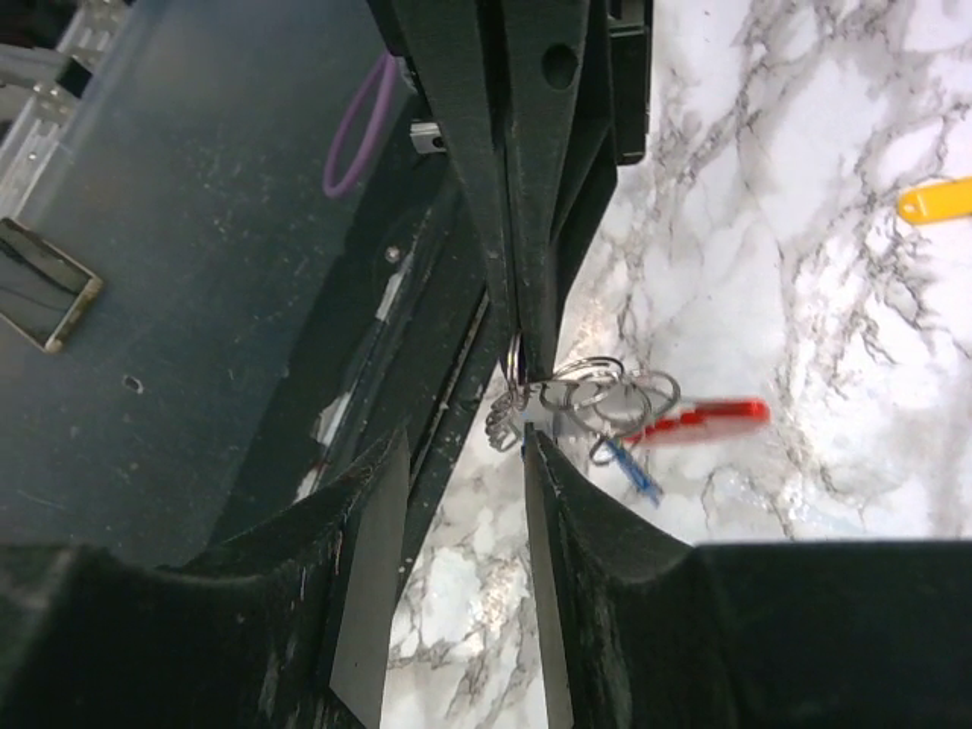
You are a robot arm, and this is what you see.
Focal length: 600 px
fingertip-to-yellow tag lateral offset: right by 10.5 inches
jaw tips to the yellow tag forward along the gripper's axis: 8.1 inches
